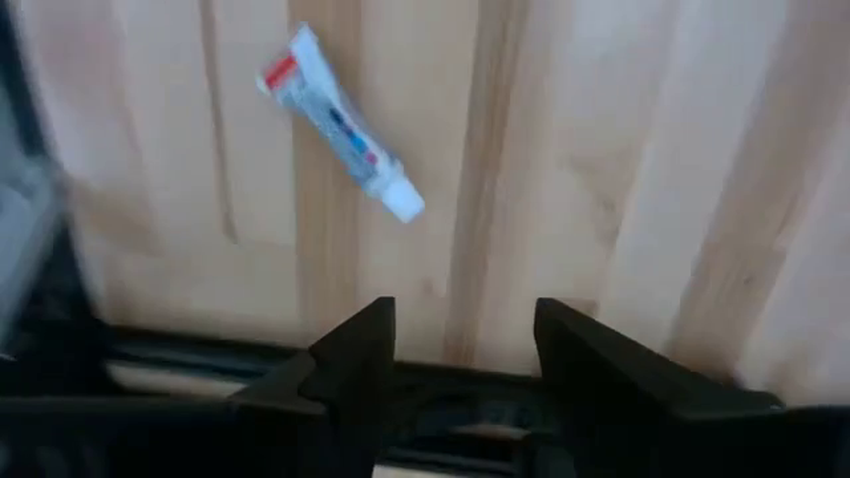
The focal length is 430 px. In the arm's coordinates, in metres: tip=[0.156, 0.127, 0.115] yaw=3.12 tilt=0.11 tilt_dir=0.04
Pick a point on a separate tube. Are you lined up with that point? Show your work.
Separate tube: at (338, 125)
Where the gripper would land: (472, 191)
Gap right in the picture: about -0.064 m
Gap up in the picture: about 0.035 m
Picture right, in the arm's axes = (cos(yaw), sin(yaw)) = (cos(3.12), sin(3.12)) = (-1.000, 0.022)
Picture up, in the arm's axes = (-sin(yaw), cos(yaw)) = (-0.022, -1.000)
Move = gap right * picture right + gap up * picture up = -0.064 * (-1.000, 0.022) + 0.035 * (-0.022, -1.000) = (0.063, -0.036) m
Target = tip + move = (0.156, 0.127) + (0.063, -0.036) = (0.219, 0.091) m
Length of the move = sqrt(0.063^2 + (-0.036)^2) = 0.073 m
Lined up (within 0.02 m)? 0.073 >= 0.02, so no
